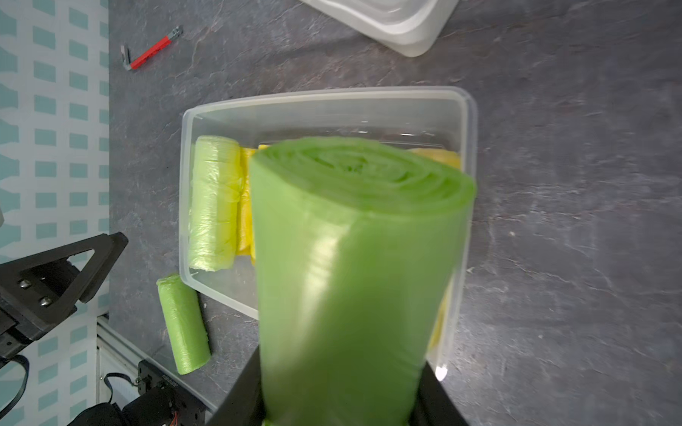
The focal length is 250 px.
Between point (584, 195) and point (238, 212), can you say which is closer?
point (584, 195)

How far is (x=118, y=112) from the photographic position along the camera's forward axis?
51.8cm

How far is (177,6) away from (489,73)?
0.504 meters

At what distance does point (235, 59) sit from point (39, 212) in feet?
1.728

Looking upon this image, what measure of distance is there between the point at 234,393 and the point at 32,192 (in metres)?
0.724

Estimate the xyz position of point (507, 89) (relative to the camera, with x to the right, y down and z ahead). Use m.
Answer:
(0.148, -0.103, 0.227)

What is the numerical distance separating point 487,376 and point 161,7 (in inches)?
27.51

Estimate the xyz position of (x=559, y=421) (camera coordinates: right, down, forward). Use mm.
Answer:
(188, 168, 232)

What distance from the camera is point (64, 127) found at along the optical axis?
1.673 feet

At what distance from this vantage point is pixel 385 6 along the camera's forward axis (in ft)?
0.610

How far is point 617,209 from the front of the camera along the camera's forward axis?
204 millimetres

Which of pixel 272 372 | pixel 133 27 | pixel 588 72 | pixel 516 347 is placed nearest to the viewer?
pixel 272 372

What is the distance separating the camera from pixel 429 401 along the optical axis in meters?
0.074

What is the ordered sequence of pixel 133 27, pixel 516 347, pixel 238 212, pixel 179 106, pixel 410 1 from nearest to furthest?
1. pixel 410 1
2. pixel 516 347
3. pixel 238 212
4. pixel 179 106
5. pixel 133 27

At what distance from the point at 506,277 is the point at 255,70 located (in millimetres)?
381

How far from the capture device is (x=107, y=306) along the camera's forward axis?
2.019 ft

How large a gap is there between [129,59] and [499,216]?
68.6 centimetres

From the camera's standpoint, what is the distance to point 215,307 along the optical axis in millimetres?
422

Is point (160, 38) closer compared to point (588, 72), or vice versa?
point (588, 72)

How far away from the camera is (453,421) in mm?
68

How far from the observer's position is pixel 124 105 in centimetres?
50.7

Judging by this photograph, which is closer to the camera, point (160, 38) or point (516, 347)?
point (516, 347)

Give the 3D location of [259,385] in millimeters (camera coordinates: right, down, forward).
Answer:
(-26, 50, 81)
